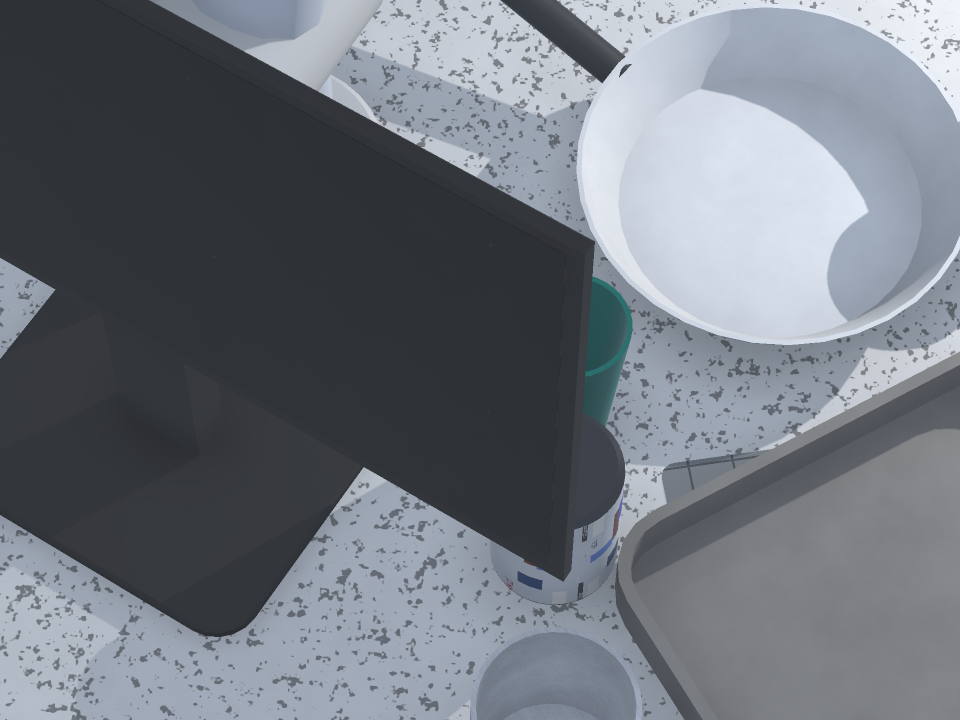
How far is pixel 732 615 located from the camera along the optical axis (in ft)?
5.715

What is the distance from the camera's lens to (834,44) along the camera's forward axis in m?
1.892

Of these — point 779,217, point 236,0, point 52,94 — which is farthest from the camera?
point 779,217

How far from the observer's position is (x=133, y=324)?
1646mm

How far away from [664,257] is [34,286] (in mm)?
382

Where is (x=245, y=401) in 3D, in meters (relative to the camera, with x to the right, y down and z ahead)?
(-0.138, 0.024, 1.798)

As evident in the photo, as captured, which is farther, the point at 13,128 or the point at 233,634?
the point at 233,634

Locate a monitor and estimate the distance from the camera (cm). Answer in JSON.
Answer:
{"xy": [267, 303], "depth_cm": 152.0}

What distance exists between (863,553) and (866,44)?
331 millimetres

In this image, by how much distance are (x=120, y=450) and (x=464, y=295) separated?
45.4 centimetres

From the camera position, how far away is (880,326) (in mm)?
1834

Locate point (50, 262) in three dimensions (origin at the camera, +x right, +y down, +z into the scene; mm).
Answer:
(-231, -52, 1642)

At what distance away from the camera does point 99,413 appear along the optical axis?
5.885 ft

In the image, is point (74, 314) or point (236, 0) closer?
point (236, 0)

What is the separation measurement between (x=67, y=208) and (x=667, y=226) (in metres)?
0.438

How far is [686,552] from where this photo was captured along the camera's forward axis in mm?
1760

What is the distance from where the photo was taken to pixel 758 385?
5.954ft

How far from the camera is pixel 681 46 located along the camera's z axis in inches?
74.33
